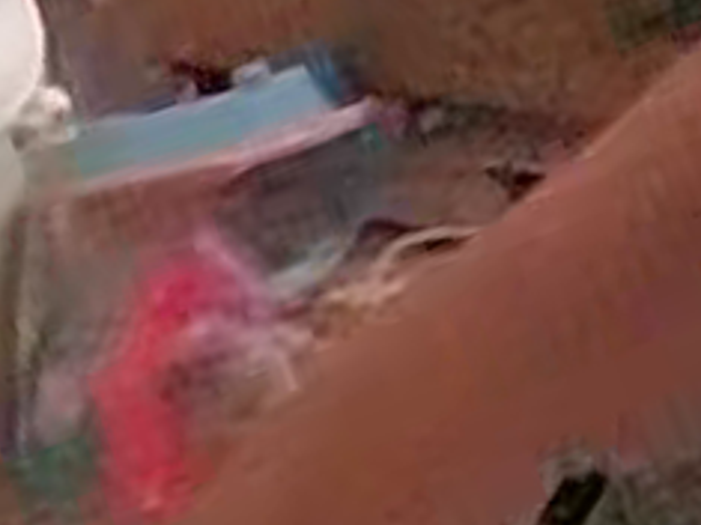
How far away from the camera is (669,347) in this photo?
51.6cm

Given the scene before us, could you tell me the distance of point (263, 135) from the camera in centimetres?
57.4

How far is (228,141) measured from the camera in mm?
575

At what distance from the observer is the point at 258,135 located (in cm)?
57.4

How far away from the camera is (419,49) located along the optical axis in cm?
60.4

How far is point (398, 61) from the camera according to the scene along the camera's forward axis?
60.7cm

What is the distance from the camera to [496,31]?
59.8cm

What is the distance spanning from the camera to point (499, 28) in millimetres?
597
